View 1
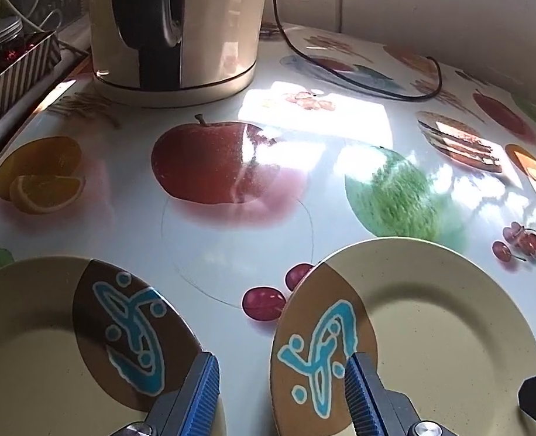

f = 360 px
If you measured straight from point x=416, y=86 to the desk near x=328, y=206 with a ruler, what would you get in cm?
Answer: about 24.5 cm
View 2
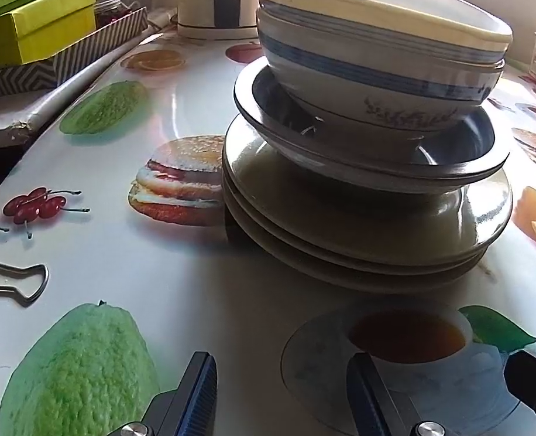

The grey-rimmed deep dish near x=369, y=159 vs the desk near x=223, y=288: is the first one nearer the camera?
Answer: yes
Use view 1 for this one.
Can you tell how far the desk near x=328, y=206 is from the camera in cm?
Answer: about 21.1 cm
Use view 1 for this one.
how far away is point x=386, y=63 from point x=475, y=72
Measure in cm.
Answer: about 21.1 cm
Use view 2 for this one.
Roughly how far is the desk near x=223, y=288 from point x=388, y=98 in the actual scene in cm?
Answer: about 9.9 cm
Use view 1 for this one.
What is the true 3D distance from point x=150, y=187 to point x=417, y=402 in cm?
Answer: about 18.0 cm
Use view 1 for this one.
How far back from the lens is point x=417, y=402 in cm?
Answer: about 13.3 cm
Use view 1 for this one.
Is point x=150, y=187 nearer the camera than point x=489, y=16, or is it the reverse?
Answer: point x=150, y=187
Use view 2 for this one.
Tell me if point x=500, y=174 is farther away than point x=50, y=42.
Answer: no
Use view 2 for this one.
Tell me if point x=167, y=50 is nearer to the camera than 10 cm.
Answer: no
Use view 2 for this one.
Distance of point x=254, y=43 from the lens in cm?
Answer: about 39.0 cm
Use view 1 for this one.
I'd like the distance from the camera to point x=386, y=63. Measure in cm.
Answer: about 38.9 cm
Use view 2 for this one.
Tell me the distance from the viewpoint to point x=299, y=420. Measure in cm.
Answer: about 10.9 cm
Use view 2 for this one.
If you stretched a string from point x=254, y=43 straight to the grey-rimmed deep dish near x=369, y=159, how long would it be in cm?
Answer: about 33.7 cm
